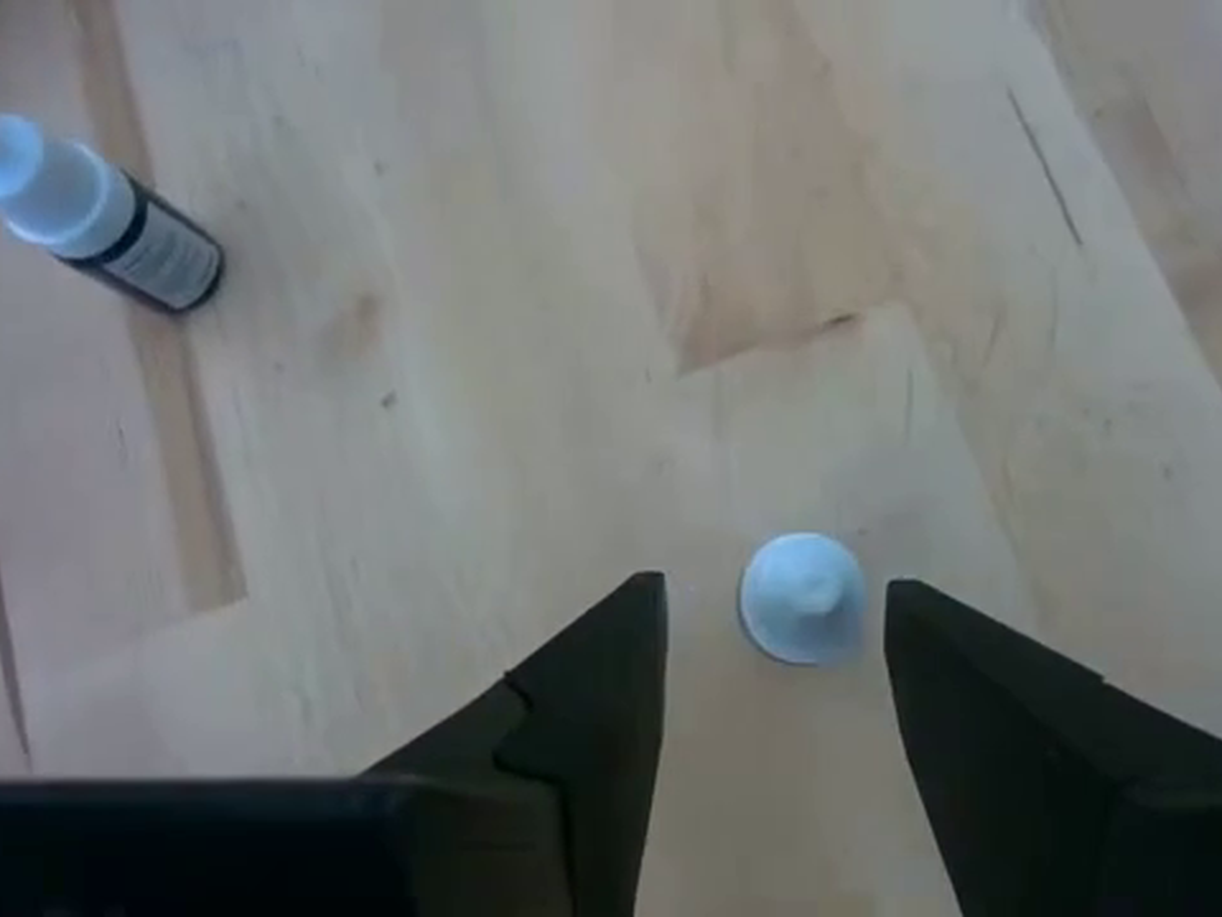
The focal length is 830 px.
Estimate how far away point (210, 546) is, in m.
0.148
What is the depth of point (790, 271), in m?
0.154
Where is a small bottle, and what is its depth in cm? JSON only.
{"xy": [75, 207], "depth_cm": 12.8}
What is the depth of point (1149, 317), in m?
0.150
